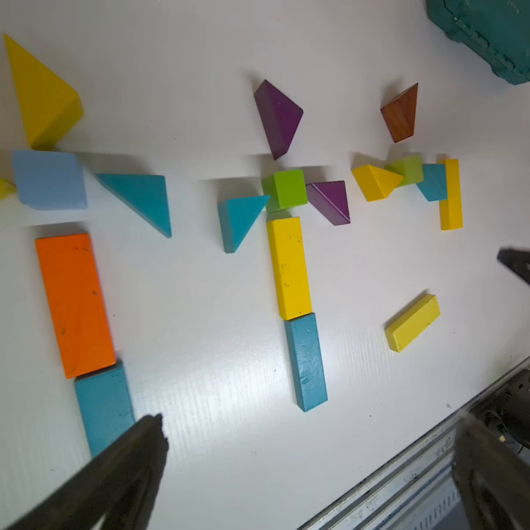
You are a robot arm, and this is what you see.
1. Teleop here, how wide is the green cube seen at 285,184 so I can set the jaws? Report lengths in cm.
Maybe 3.8 cm.
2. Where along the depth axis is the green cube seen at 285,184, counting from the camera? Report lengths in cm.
25.9 cm from the camera.
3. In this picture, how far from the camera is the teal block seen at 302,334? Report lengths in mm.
About 290 mm from the camera.
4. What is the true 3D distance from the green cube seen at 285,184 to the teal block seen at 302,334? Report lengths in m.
The distance is about 0.134 m.
